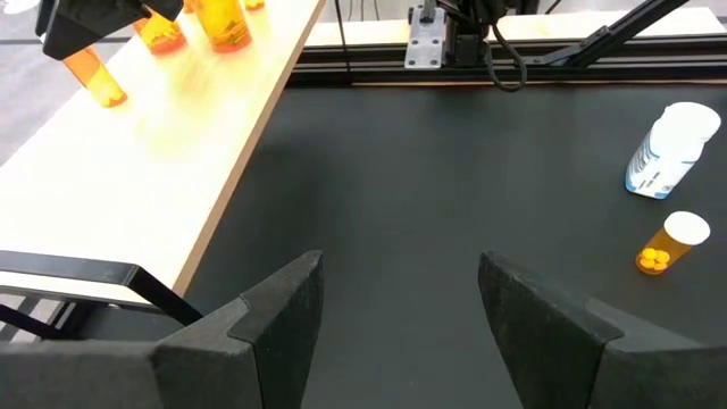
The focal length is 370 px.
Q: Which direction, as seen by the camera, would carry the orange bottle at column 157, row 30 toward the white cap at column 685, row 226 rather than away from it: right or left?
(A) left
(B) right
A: B
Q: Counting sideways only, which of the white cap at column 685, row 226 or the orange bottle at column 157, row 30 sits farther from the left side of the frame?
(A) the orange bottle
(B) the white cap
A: B
